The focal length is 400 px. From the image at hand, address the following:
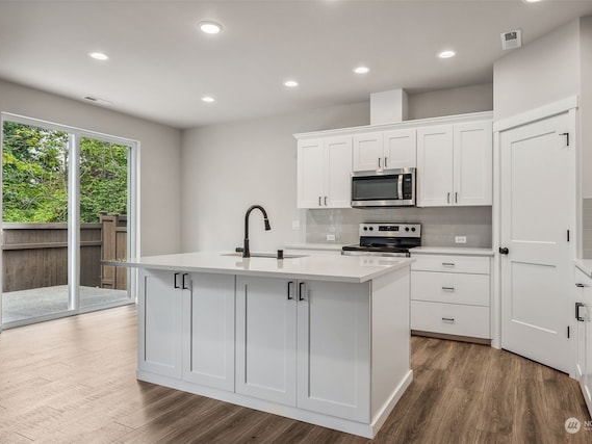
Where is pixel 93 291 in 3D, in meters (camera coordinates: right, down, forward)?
(-2.61, 0.90, 5.22)

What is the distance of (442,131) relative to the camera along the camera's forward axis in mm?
4073

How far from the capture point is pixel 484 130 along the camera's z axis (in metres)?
3.84

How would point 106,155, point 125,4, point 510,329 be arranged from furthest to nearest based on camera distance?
point 106,155, point 510,329, point 125,4

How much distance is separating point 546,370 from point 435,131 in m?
2.42

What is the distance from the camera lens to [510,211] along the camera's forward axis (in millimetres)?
3435

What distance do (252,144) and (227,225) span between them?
1.28 metres

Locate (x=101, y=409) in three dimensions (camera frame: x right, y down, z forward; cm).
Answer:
(-117, 113, 243)

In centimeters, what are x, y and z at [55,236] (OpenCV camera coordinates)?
(-285, 17, 483)

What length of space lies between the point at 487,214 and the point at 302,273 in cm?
300

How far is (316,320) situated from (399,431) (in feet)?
2.40

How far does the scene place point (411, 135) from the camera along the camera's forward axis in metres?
4.26

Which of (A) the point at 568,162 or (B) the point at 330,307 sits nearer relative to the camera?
(B) the point at 330,307

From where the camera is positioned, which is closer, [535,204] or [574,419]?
[574,419]

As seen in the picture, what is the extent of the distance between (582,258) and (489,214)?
144 centimetres

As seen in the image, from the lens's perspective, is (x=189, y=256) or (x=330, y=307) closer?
(x=330, y=307)

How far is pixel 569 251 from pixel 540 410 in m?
1.22

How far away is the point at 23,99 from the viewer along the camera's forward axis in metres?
4.40

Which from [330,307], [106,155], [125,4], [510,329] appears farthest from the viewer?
[106,155]

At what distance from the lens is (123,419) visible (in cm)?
230

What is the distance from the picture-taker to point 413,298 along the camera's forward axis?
4.01 m

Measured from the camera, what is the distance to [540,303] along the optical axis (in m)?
3.15

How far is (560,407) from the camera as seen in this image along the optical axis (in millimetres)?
2387
